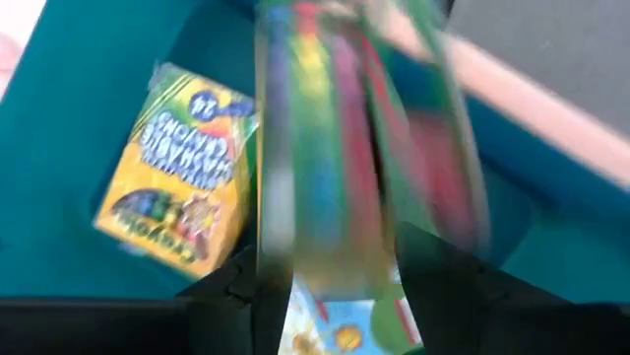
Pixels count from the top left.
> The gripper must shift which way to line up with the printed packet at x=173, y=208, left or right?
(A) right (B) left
B
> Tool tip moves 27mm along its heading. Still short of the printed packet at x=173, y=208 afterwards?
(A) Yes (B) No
A
